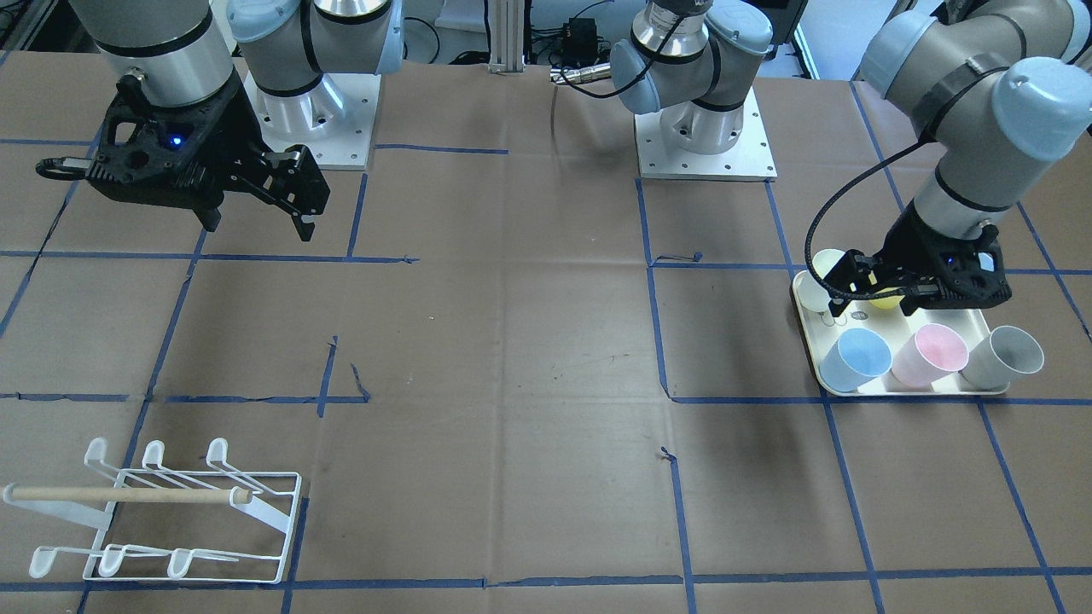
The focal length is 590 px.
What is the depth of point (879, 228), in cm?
104.3
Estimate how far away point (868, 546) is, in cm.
77.5
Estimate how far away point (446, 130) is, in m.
1.112
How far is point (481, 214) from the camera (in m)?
1.015
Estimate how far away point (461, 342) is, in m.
0.900
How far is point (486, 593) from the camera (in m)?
0.727
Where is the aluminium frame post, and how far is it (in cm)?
(506, 17), 108.8 cm
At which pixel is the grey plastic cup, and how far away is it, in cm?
(1007, 351), 88.1 cm
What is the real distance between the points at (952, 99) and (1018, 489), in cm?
60.6
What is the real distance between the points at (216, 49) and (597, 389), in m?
0.622
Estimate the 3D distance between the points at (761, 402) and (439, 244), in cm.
56.0
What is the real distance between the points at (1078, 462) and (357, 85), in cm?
133.1
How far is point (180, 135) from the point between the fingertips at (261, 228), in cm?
15.3
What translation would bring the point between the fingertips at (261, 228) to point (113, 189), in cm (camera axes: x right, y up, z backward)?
-1.8, 0.2, 17.3
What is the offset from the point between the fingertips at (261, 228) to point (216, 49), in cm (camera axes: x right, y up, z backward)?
5.0, 9.9, 16.9
